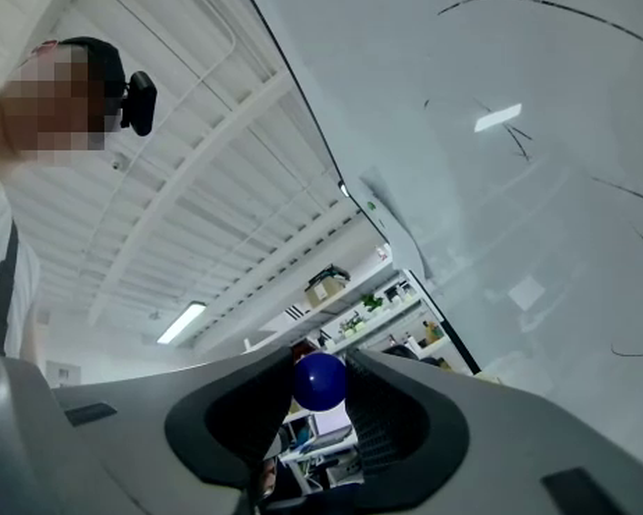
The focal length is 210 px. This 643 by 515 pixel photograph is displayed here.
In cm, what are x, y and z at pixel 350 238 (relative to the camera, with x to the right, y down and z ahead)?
(41.9, -27.4, 303.9)

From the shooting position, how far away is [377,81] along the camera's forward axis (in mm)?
179

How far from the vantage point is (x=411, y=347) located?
5.708ft

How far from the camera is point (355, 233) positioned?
3017 mm

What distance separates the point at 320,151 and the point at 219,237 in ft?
4.898

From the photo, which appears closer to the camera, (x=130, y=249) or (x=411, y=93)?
(x=411, y=93)

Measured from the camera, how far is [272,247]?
9.324 feet

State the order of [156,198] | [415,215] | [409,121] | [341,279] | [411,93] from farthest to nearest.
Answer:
[341,279] > [156,198] > [415,215] > [409,121] > [411,93]

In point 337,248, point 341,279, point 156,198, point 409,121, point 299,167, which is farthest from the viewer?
point 337,248

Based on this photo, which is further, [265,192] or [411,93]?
[265,192]

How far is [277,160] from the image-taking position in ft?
6.136

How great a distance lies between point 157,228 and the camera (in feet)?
5.973

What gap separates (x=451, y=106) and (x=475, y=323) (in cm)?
37.3

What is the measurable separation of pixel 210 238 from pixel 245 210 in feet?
1.783

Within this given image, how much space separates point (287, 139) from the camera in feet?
5.705

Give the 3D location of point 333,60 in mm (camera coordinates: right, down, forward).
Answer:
(16, -269, 219)

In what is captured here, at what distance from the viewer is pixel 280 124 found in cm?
159.7

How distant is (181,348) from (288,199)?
362.1cm

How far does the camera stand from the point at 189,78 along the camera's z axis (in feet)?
3.365

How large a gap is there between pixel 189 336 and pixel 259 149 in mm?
3915

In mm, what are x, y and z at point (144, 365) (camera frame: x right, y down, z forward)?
(-2915, 1830, 2678)

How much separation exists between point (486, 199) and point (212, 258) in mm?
2797

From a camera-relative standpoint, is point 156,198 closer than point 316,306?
Yes
